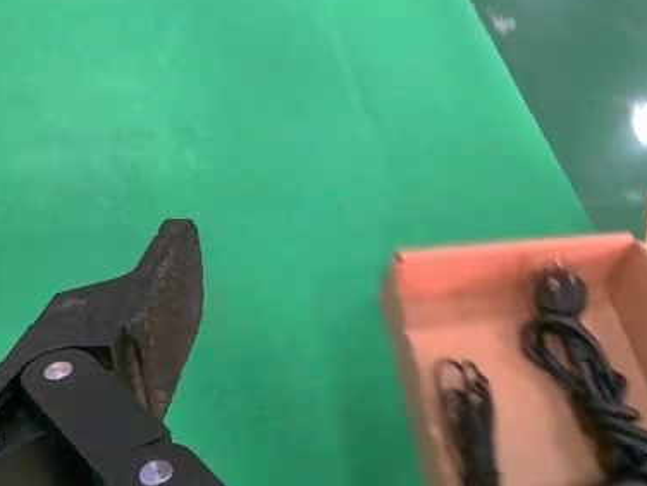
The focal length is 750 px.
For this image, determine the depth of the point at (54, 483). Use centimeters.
10.5

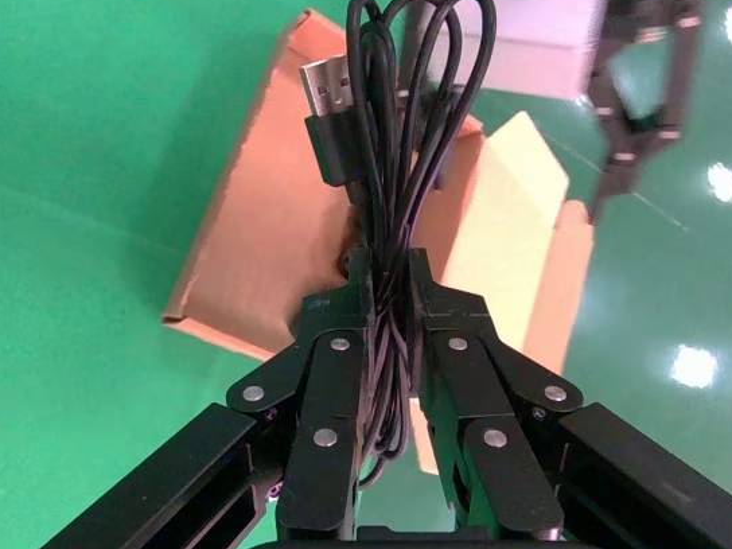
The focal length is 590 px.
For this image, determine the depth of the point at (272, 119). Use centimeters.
44.1

